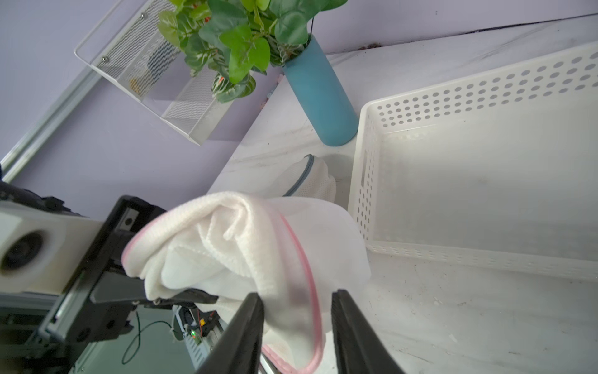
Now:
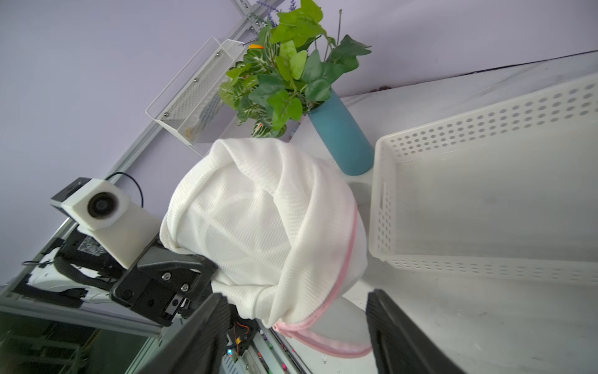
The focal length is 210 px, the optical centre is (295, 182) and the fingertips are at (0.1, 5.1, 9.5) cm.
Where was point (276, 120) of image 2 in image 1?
[234, 68]
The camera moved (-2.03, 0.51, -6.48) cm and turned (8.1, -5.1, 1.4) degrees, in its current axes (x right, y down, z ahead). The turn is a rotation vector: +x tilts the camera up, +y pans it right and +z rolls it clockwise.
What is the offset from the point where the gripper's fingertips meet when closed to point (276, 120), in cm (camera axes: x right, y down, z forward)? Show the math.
Match in image 1: (234, 68)
Lens distortion: small
Without the rotation = (234, 68) rotated by (-8.1, 5.1, -1.4) degrees = (255, 107)
Disparity in x = 255 - 276 = -21 px
Pixels from centre = 255 - 295 = -40 px
Depth = (focal length * move right - pixels from centre * move ahead) / disparity = (210 * (-2.03) - (-40) * (-6.48)) / (-21) = (-426.3 - 259.2) / (-21) = -685.5 / (-21) = 32.6 cm
Right of the camera ≈ -3.0 cm
Down from the camera ≈ -8.9 cm
From the fingertips = (right, down, depth) - fingertips = (-3.0, -8.9, 32.6) - (0.1, 5.1, 9.5) = (-3.1, -14.0, 23.1) cm
Would closing now pinch that exact spot? no
